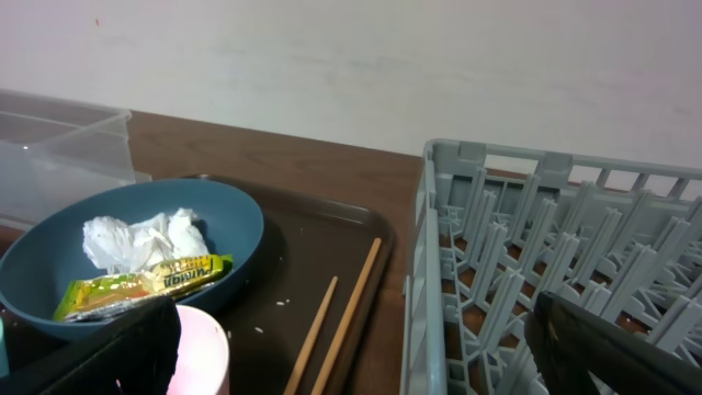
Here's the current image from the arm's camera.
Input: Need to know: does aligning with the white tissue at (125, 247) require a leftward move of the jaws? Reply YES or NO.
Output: YES
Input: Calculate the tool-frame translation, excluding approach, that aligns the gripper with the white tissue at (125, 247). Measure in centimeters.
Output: 21.0 left; 11.1 down
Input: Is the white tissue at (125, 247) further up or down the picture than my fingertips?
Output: up
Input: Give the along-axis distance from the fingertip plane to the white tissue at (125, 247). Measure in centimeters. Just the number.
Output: 20.9
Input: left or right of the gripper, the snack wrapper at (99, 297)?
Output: left
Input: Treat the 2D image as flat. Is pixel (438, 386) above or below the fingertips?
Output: below
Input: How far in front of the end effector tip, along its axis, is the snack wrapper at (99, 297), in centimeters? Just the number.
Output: 14.7
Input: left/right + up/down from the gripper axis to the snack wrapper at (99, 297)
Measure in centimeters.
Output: 19.7 left; 11.8 down
